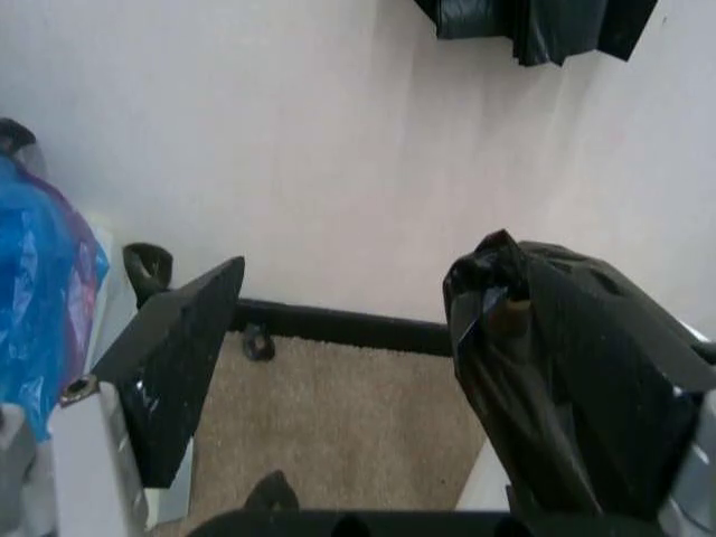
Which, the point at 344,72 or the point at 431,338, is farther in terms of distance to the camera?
the point at 431,338

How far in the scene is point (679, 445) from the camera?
0.070 metres

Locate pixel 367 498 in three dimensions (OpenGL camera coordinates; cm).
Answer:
(1.2, -22.1, -47.2)

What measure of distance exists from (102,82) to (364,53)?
0.971ft

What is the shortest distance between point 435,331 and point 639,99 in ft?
1.225

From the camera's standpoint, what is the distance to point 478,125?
46.7cm

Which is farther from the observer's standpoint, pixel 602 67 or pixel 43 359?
pixel 602 67

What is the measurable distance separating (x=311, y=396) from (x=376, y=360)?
0.415 feet

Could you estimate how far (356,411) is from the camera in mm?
548

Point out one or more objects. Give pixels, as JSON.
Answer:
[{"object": "bag", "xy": [559, 369]}]

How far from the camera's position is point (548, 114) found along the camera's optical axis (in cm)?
46.9

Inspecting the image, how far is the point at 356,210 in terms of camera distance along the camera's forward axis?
0.511m

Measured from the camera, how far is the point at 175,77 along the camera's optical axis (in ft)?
1.337

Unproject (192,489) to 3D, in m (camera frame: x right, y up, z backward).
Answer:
(-0.197, -0.195, -0.429)

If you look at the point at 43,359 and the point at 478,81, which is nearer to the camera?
the point at 43,359

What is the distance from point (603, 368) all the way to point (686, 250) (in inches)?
27.83

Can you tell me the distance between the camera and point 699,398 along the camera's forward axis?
0.067m

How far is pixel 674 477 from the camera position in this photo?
71 mm
